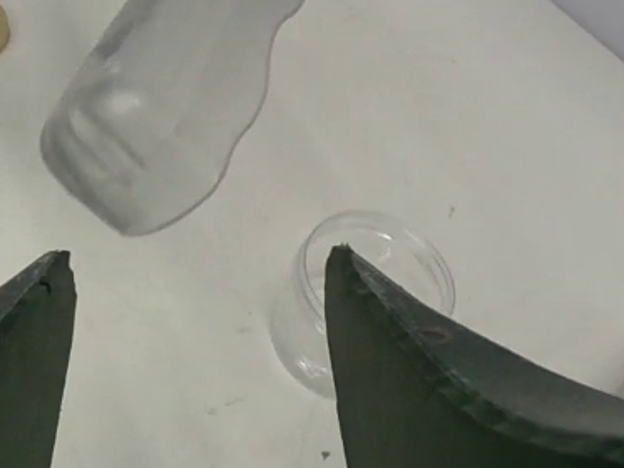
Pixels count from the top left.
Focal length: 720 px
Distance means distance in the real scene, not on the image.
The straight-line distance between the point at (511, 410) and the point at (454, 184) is 47 centimeters.
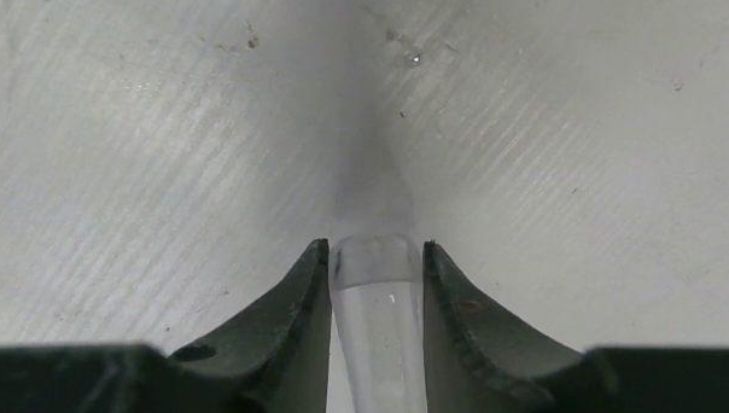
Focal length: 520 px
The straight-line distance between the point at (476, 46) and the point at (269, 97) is 6 centimeters.
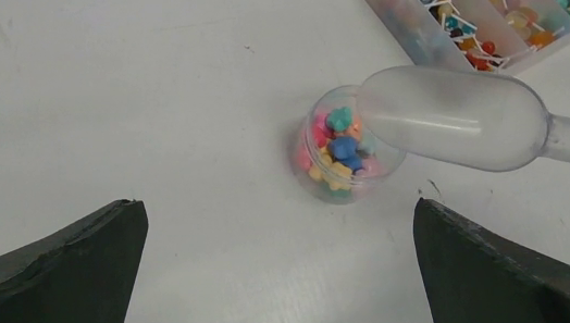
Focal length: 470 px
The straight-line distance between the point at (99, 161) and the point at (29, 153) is 5 centimeters.
